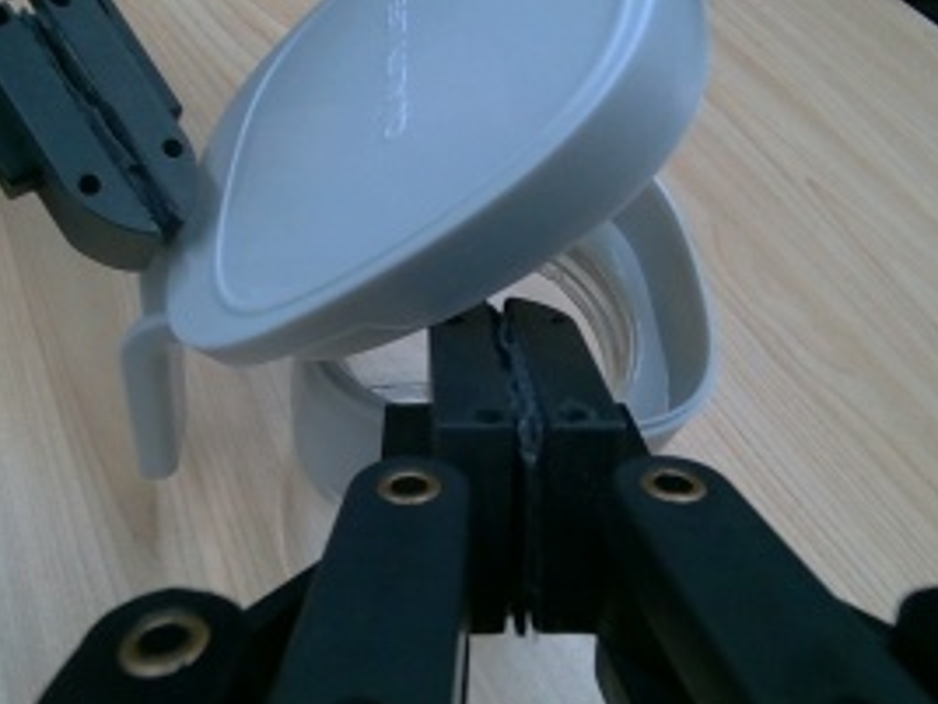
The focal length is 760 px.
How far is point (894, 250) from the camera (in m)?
0.32
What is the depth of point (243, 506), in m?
0.21
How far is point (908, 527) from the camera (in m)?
0.24
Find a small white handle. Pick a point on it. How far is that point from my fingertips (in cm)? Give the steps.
Where the fingertips would meet: pixel (493, 352), depth ≈ 11.2 cm
Small white handle: pixel (152, 397), depth ≈ 15.8 cm
Ahead = object depth − fingertip depth = 15.8 − 11.2 = 4.6 cm
Right of the fingertips ≈ -6.7 cm
Down from the fingertips ≈ 1.2 cm
Straight-line distance = √(ahead² + right² + down²) = √(4.6² + (-6.7)² + 1.2²) = 8.2 cm
